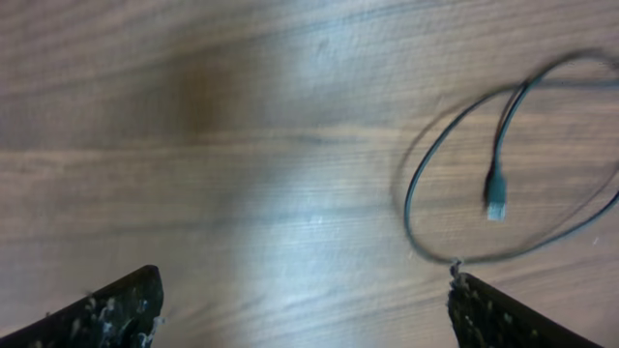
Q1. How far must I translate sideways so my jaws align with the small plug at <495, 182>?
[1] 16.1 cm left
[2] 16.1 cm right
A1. 2

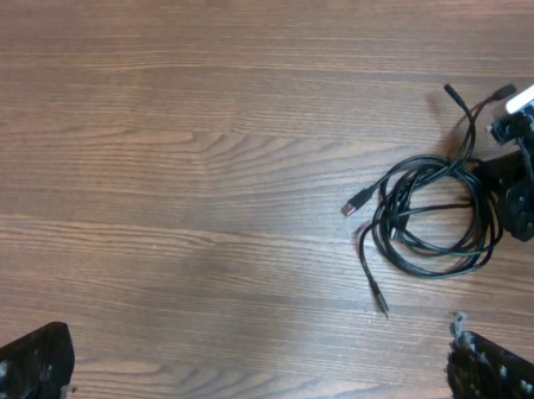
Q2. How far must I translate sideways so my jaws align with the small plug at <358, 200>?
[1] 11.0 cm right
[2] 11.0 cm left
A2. 1

